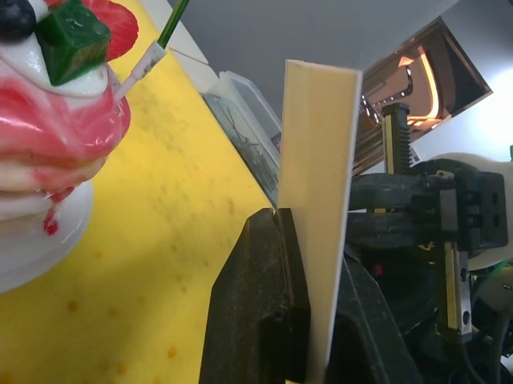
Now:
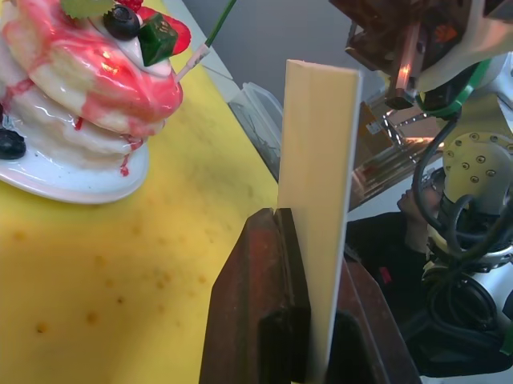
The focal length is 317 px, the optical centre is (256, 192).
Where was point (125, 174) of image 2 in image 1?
[52, 230]
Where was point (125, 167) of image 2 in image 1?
[52, 220]
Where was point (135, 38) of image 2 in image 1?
[31, 39]
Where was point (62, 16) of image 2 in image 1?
out of view
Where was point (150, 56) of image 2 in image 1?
[60, 69]
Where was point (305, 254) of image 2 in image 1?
on the gripper
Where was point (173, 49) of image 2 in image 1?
[106, 52]
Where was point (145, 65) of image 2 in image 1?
[53, 83]
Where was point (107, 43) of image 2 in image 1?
out of view
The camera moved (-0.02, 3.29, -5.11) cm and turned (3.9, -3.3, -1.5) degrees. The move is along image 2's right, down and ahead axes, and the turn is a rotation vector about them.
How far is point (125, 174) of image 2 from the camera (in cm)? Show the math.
In image 1: (52, 230)
Lens distortion: small
Corrected for the turn = (52, 230) rotated by (-3.9, 3.3, 1.5) degrees = (74, 245)
Shift in y = 245 − 174 = 71 px
Pixels from centre = 245 − 192 = 53 px
Depth = (focal length × move down − pixels from centre × move ahead) ÷ shift = (317 × 3.29 − 53 × (-5.11)) ÷ 71 = (1042.93 − (-270.83)) ÷ 71 = 1313.76 ÷ 71 = 18.5 cm
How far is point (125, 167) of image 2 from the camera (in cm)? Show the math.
In image 1: (52, 220)
Lens distortion: small
Corrected for the turn = (52, 220) rotated by (-3.9, 3.3, 1.5) degrees = (75, 236)
Shift in y = 236 − 167 = 69 px
Pixels from centre = 236 − 192 = 44 px
Depth = (focal length × move down − pixels from centre × move ahead) ÷ shift = (317 × 3.29 − 44 × (-5.11)) ÷ 69 = (1042.93 − (-224.84)) ÷ 69 = 1267.77 ÷ 69 = 18.4 cm
